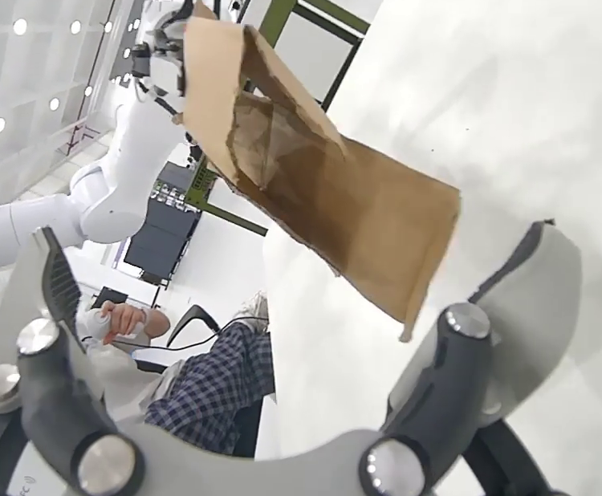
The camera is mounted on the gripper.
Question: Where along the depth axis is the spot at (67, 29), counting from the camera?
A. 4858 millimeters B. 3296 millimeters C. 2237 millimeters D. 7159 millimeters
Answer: A

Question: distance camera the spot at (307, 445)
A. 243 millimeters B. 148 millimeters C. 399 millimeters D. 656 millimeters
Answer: C

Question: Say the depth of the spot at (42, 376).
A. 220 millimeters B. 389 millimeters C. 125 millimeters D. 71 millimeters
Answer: D

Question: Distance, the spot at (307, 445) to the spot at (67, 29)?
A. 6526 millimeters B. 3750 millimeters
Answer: A

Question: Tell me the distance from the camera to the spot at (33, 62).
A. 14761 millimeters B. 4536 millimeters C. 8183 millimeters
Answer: B

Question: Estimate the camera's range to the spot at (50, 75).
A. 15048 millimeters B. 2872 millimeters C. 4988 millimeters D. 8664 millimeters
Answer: C

